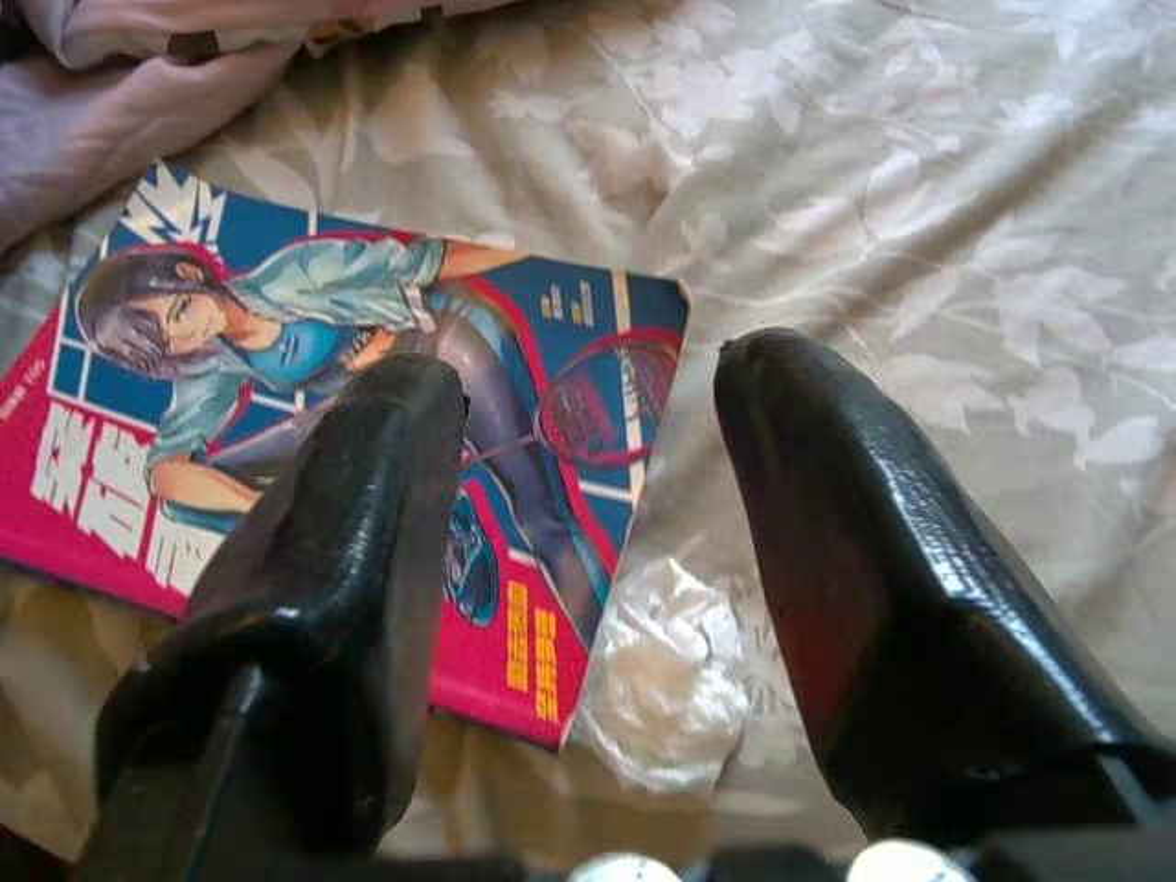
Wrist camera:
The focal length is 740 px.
[request] To approach the magazine from the side away from the plastic wrapper, do I come in from the right or left, in the camera view?
[a] left
[b] right
[reply] a
[request] If you read the photo like a line of Hebrew text, does the magazine come after or before the middle?
[a] after
[b] before
[reply] a
